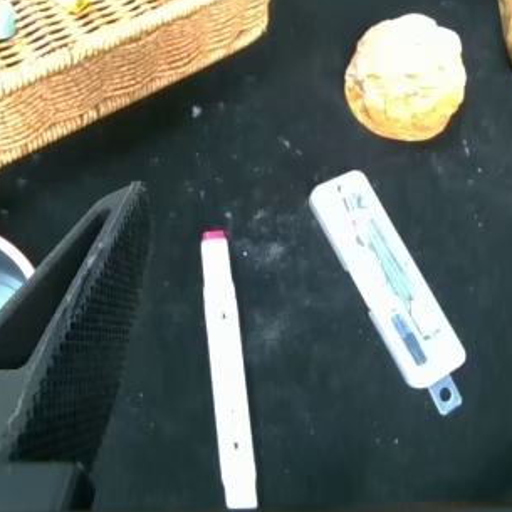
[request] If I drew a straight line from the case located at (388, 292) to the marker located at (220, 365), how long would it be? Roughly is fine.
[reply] 10 cm
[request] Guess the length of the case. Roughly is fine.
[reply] 15 cm
